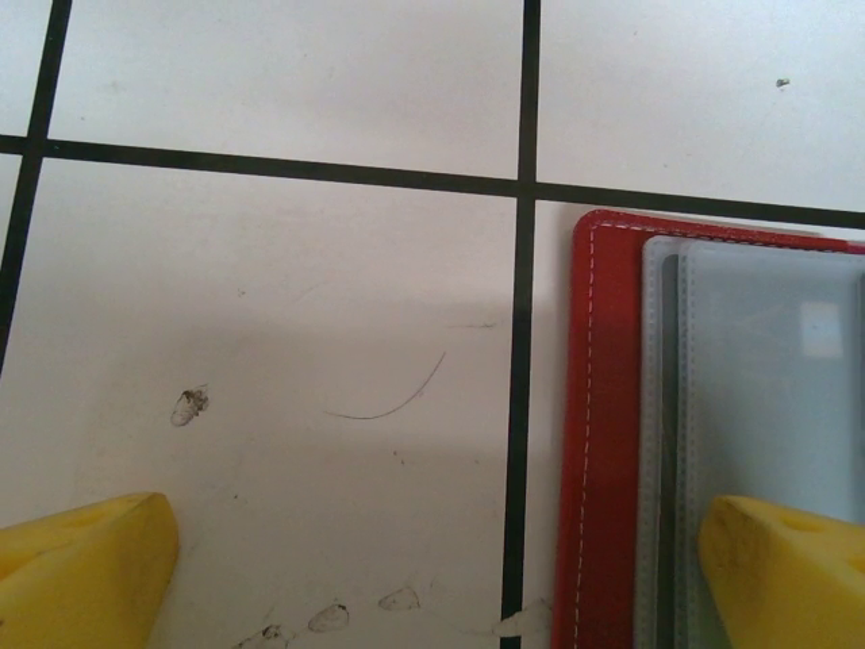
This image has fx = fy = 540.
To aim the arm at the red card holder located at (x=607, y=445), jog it 32 millimetres right and 8 millimetres up.
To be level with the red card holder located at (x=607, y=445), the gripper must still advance 12 millimetres.
